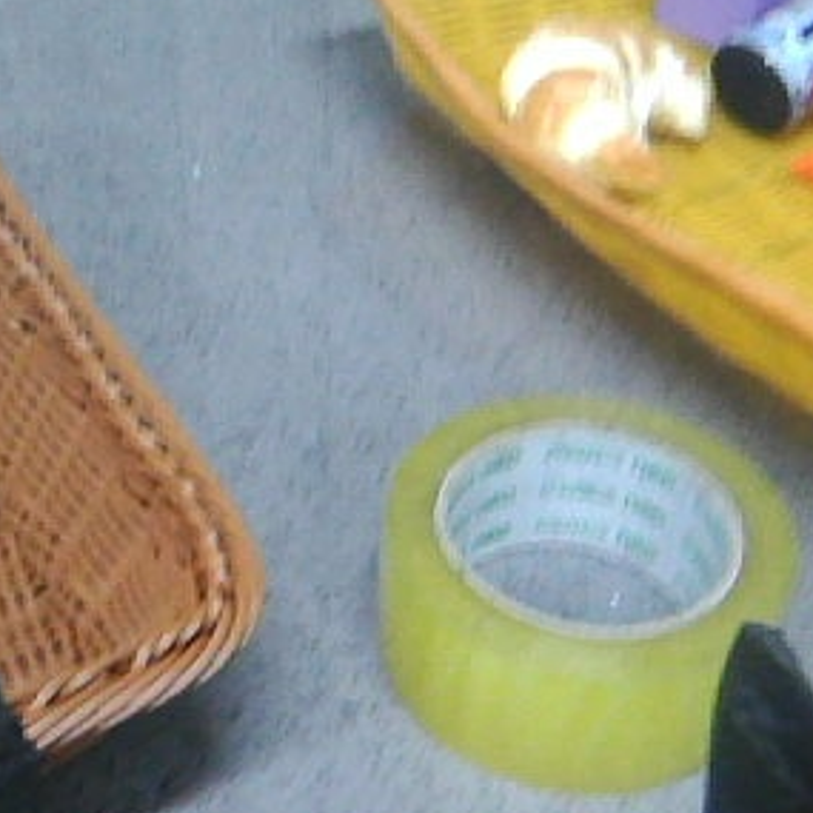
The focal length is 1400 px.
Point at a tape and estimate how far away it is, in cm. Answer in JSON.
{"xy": [583, 549], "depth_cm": 43.5}
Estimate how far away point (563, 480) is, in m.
0.416
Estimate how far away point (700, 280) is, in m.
0.440
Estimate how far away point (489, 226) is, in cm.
56.7
